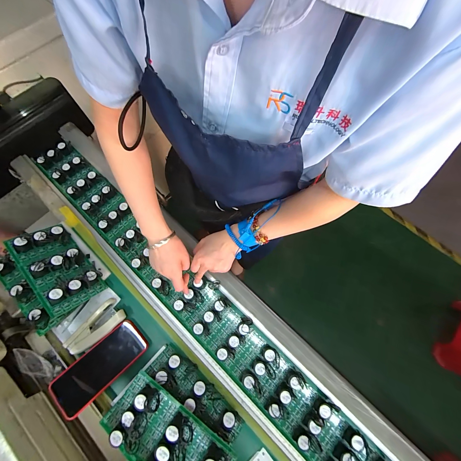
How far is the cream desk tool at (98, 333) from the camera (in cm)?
45.2
